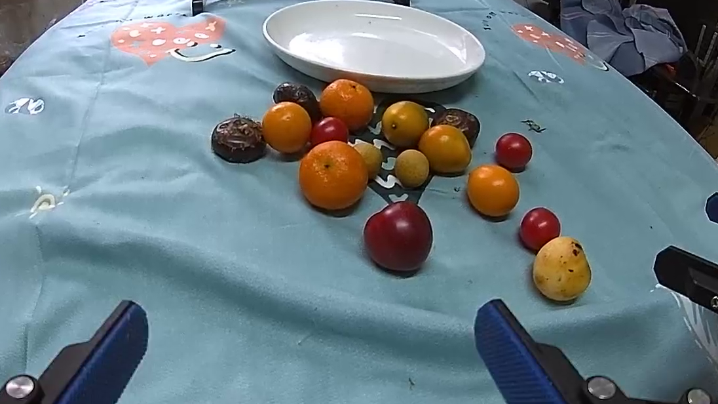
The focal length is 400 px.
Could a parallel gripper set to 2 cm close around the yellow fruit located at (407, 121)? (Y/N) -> N.
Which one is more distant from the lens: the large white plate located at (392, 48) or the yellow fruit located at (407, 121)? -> large white plate
